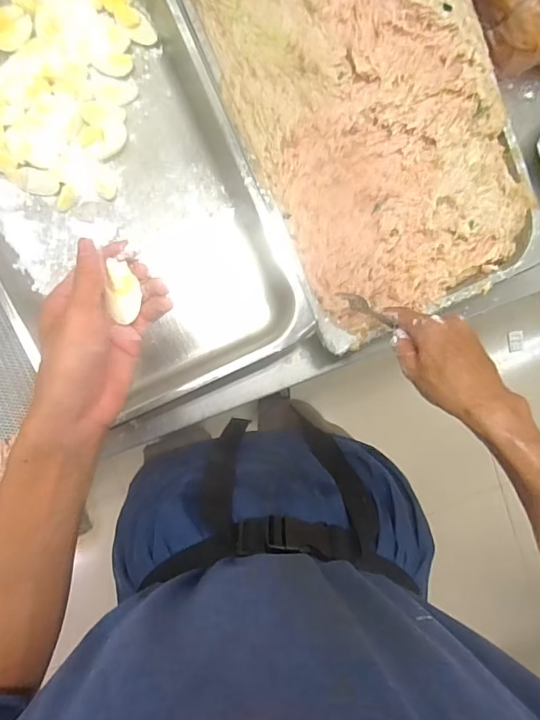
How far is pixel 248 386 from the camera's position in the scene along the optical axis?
0.635m

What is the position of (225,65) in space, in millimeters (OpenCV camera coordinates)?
(-54, -339, 553)

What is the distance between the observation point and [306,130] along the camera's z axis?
1.870 ft

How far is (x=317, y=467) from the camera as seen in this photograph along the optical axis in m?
0.497

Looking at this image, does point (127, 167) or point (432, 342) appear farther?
point (127, 167)

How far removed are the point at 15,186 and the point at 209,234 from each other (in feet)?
0.786

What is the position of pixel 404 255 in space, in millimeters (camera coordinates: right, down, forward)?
(172, -132, 612)

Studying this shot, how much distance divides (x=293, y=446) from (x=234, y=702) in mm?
366

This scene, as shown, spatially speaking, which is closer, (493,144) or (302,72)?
(302,72)

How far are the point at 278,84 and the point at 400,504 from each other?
50.0cm

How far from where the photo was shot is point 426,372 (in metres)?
0.466

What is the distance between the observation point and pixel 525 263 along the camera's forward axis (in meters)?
0.627

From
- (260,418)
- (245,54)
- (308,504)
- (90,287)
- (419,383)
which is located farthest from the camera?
(260,418)

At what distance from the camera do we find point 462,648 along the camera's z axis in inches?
11.10

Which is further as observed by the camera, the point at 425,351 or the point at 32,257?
the point at 32,257

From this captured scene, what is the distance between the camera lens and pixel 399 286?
0.604 m

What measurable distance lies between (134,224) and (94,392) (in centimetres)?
31.6

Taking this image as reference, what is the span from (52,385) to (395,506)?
1.181 ft

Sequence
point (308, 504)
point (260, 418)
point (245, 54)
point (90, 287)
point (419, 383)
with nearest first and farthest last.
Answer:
point (90, 287)
point (308, 504)
point (419, 383)
point (245, 54)
point (260, 418)

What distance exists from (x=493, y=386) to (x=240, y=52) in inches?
17.95

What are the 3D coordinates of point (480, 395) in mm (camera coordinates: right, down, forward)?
(192, 34, 431)

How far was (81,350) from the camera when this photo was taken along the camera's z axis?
31.4 cm

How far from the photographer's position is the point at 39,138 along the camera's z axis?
1.822 ft
